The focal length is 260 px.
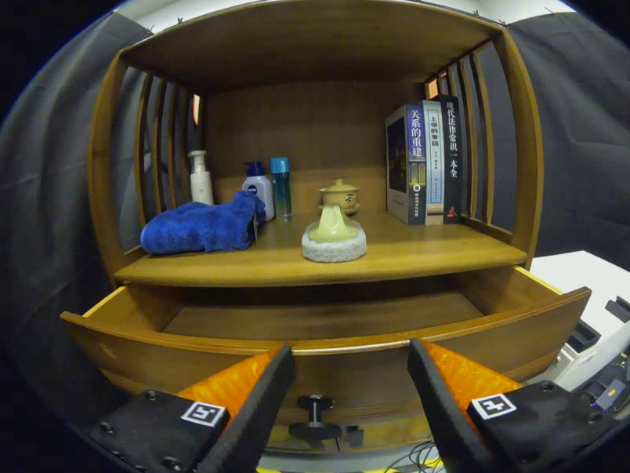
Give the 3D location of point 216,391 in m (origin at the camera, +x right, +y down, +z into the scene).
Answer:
(-0.046, 0.075, 0.086)

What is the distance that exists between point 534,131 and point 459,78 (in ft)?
0.757

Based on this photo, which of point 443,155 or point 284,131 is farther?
point 284,131

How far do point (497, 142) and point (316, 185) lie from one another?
81.8 centimetres

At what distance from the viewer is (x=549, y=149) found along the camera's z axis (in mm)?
735

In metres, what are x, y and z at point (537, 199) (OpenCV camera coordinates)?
(0.261, -0.055, 0.218)

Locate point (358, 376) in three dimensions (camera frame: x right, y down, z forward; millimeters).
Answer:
(25, 102, 140)

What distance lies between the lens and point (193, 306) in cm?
41.8

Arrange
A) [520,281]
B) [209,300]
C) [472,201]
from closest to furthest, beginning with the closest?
[520,281] → [472,201] → [209,300]

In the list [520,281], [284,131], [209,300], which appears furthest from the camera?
[284,131]

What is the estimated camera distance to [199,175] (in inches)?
19.45

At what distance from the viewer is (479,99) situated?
289 millimetres

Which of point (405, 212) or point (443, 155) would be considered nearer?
point (443, 155)

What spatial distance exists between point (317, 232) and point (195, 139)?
1.437ft

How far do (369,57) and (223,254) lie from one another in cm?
48.8

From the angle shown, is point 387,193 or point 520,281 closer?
point 520,281

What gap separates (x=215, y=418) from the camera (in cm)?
5.9

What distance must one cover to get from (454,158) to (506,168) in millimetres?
723

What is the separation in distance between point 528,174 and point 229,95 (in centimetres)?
65.1

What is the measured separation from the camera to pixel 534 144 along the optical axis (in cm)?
20.3

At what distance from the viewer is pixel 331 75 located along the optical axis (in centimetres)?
48.5

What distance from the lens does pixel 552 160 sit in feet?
2.444

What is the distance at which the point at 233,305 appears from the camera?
0.417m
